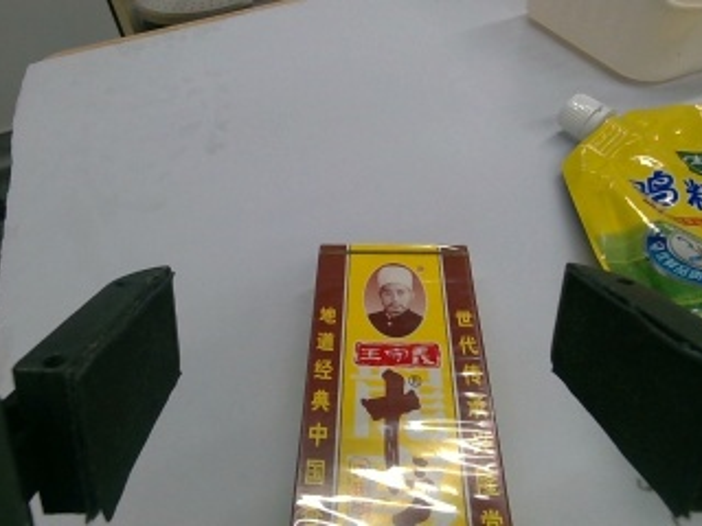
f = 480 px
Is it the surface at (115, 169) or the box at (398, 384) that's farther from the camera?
The surface at (115, 169), by depth.
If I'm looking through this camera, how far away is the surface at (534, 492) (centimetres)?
Around 15.2 cm.
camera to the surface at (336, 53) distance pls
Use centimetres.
Depth: 34.5 cm.
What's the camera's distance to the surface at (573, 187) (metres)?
It's roughly 0.230 m from the lens.
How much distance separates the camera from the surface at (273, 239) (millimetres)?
Approximately 226 mm.
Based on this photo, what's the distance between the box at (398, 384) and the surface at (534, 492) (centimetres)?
That's roughly 5.4 cm.
